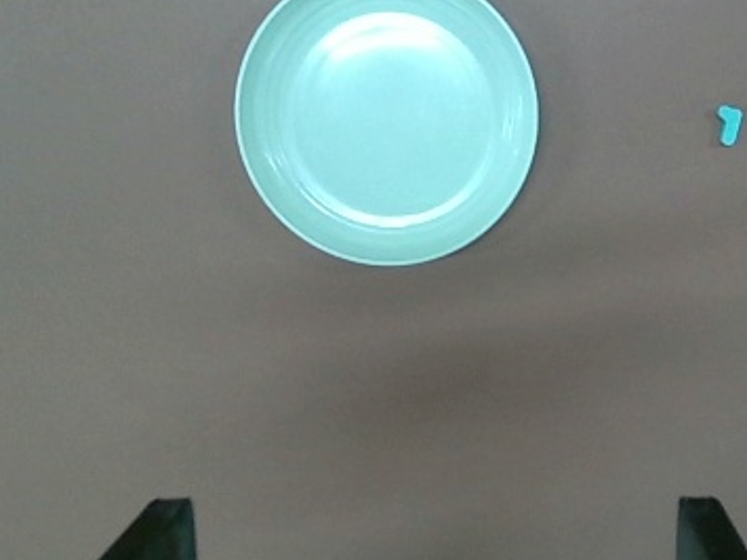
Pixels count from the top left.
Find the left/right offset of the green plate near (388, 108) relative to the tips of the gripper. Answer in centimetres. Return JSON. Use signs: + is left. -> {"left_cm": 5.9}
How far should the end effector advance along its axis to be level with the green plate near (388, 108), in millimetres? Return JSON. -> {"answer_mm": 394}
